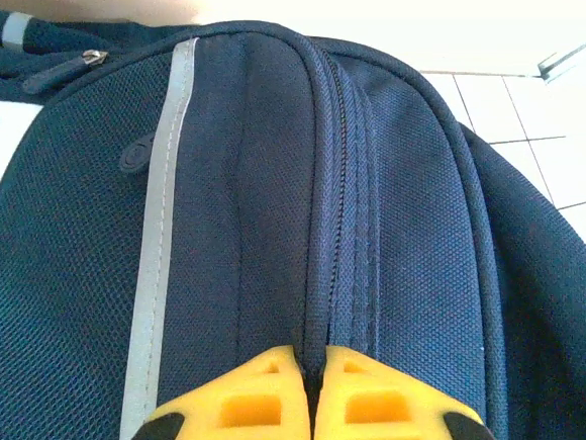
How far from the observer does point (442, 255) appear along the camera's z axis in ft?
0.379

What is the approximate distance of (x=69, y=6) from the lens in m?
0.302

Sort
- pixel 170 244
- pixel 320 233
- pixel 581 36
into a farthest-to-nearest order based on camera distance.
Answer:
pixel 581 36 → pixel 170 244 → pixel 320 233

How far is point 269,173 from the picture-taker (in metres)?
0.112

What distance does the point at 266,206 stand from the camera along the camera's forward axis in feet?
0.359

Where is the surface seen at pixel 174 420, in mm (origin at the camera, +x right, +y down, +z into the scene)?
(-18, 31, 61)

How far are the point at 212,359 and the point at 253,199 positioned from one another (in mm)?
46

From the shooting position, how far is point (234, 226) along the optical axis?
11.9 cm

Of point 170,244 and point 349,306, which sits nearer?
point 349,306

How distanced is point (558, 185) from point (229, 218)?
1.836 feet

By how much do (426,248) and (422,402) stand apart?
0.057 metres

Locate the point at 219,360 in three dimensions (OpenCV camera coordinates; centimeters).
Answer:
(-2.0, 3.8, 10.9)

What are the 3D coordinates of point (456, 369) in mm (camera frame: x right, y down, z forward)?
(44, 40, 106)

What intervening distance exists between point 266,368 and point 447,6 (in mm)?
468

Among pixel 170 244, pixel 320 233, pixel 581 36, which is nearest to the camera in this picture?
pixel 320 233

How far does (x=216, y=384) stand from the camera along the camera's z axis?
0.072m

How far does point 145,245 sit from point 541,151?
1.879ft

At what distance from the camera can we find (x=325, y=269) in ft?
0.304

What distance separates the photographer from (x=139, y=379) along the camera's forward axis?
113 millimetres

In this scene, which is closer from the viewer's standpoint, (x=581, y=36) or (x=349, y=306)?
(x=349, y=306)

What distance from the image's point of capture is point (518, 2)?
1.502 ft

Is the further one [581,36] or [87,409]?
[581,36]

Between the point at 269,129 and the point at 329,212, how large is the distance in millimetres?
35
